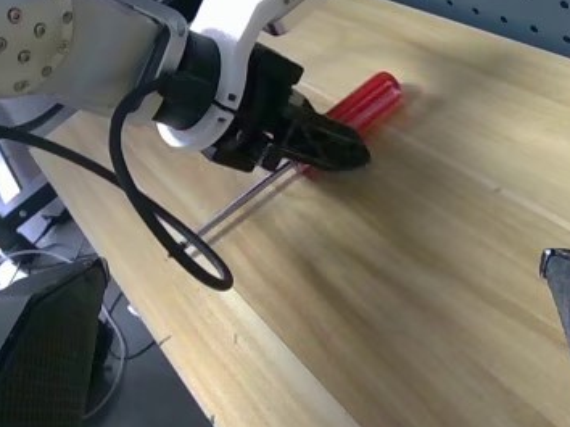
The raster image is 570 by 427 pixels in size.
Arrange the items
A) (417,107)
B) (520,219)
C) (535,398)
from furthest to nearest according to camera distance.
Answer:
(417,107) → (520,219) → (535,398)

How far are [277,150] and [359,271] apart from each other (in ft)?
0.274

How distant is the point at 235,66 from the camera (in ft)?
1.056

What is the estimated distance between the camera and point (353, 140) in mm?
391

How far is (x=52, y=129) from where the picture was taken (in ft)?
1.966

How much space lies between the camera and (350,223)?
37.2 cm

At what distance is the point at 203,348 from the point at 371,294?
0.328ft

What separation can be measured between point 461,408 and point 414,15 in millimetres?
304

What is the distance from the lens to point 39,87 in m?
0.280

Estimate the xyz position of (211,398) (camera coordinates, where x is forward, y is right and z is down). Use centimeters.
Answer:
(33.3, -3.9, 9.8)

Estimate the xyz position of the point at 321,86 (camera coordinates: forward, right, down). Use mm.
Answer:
(466, 26, -93)

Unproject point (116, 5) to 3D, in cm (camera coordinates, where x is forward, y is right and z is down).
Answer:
(28.4, -7.6, -9.4)

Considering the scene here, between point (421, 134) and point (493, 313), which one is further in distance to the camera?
point (421, 134)

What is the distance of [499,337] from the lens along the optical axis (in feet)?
0.955

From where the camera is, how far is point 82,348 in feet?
0.295

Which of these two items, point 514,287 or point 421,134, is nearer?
point 514,287

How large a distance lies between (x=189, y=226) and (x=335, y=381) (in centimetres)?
16.5

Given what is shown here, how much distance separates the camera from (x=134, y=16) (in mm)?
291

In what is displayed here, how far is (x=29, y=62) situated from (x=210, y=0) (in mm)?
112

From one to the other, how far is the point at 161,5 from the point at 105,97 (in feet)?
0.173

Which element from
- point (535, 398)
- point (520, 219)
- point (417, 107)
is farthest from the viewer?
point (417, 107)

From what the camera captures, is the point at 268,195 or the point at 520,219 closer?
the point at 520,219

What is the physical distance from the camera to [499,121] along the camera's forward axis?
378mm
